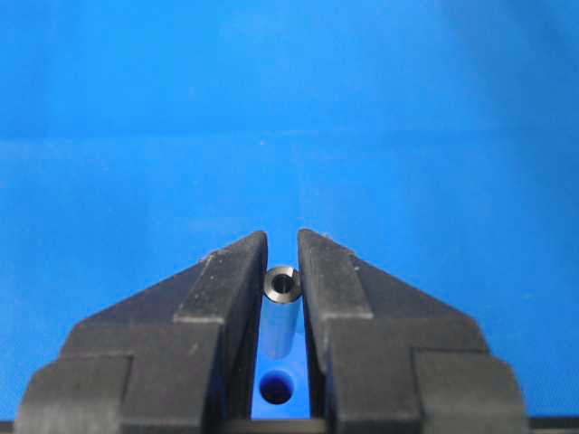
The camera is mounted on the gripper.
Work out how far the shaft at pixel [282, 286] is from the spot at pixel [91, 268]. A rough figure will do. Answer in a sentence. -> The distance separating the shaft at pixel [282, 286] and the spot at pixel [91, 268] is roughly 17 centimeters.
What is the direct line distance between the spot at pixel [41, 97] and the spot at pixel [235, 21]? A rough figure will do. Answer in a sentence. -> As the crow flies, the spot at pixel [41, 97] to the spot at pixel [235, 21] is 14 centimeters.
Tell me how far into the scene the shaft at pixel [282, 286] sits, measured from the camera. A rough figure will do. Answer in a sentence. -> The distance between the camera and the shaft at pixel [282, 286] comes out to 16 centimeters.
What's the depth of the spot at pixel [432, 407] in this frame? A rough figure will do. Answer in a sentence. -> The picture puts the spot at pixel [432, 407] at a depth of 7 centimeters.
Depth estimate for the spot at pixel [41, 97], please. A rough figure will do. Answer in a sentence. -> The spot at pixel [41, 97] has a depth from the camera of 36 centimeters.
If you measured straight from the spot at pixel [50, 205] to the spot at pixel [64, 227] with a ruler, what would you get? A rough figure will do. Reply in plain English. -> Straight-line distance, the spot at pixel [50, 205] to the spot at pixel [64, 227]: 2 centimeters.
